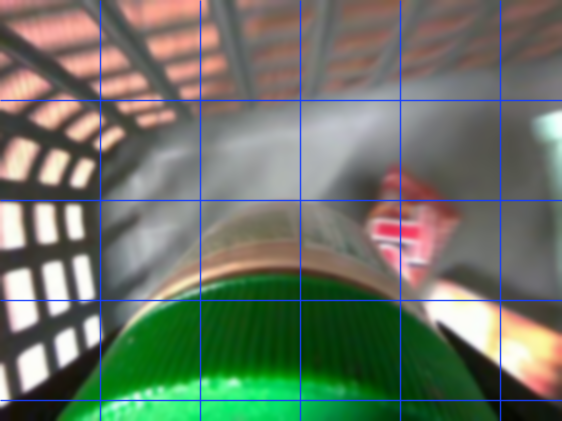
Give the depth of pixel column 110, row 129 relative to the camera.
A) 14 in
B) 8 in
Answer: B)
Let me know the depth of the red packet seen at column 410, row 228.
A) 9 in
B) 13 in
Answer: A)
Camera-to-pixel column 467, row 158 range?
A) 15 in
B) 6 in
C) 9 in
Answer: C)
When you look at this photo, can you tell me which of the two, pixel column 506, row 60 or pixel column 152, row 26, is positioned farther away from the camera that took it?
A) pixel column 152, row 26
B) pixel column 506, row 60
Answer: B)
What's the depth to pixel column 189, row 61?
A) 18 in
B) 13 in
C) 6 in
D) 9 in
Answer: C)
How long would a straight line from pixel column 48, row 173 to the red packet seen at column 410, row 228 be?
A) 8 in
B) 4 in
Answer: A)
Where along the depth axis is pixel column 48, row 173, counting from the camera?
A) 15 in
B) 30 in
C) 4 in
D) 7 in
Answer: D)
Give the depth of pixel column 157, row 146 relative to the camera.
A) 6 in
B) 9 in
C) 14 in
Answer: B)
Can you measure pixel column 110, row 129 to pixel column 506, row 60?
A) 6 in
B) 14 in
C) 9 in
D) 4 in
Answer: C)
